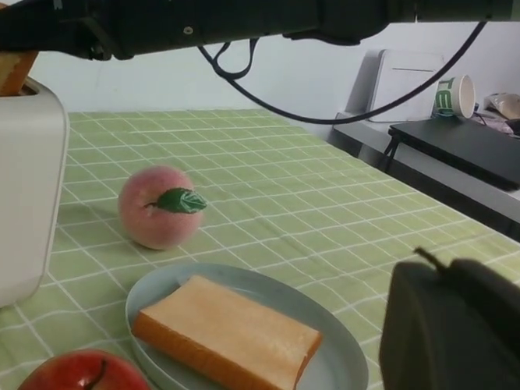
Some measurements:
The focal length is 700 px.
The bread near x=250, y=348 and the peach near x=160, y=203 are 172mm apart.
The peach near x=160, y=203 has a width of 73mm.
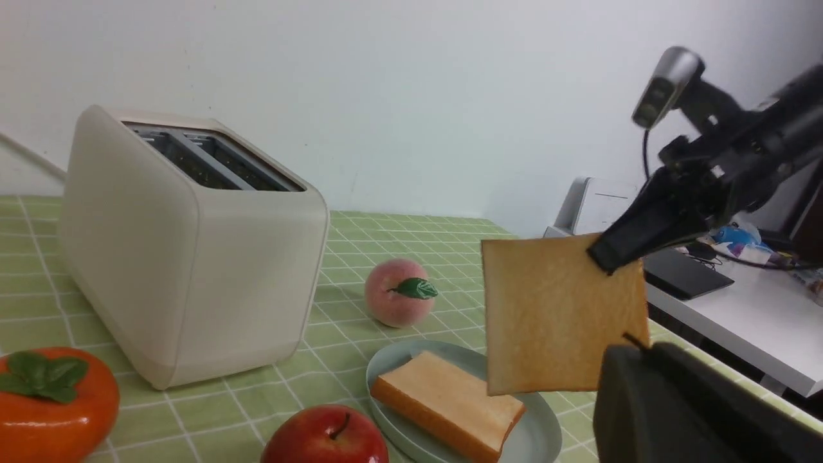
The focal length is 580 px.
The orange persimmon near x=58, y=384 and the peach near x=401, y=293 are 342mm apart.
